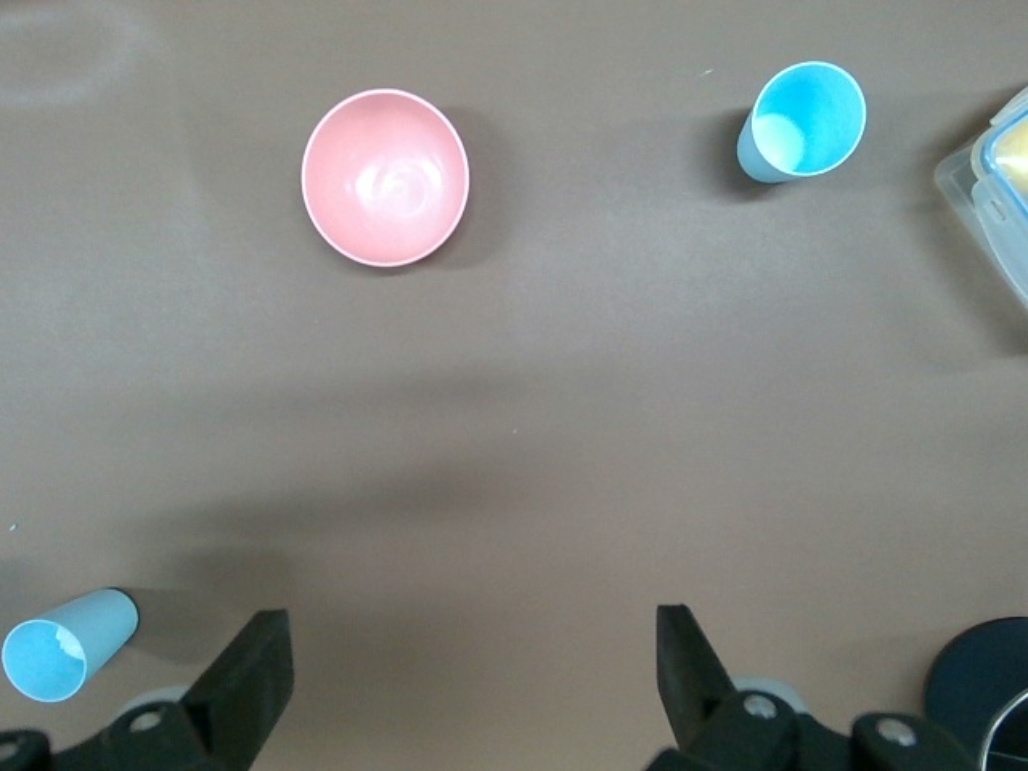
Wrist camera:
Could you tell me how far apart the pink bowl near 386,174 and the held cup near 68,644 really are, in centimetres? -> approx. 52.2 centimetres
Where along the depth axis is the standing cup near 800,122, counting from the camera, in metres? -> approx. 0.485 metres
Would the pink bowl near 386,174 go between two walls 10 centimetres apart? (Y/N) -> N
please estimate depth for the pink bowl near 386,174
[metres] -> approx. 0.513 metres
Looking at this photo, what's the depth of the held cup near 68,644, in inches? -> approx. 22.5 inches
